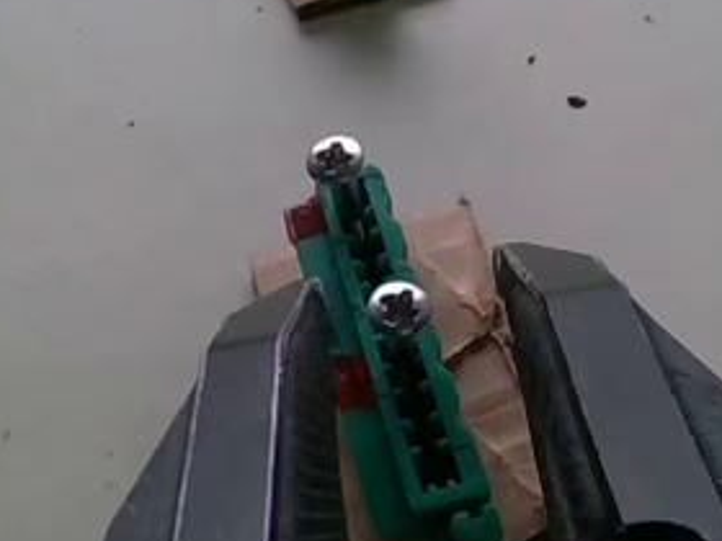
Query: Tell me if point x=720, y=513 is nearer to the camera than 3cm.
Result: no
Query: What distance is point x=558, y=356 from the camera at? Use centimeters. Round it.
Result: about 8cm
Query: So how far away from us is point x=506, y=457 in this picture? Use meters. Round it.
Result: about 0.11m
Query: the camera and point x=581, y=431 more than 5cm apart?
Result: yes
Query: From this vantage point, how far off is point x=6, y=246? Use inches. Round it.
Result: about 5in
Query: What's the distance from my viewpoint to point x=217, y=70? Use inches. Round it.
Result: about 6in
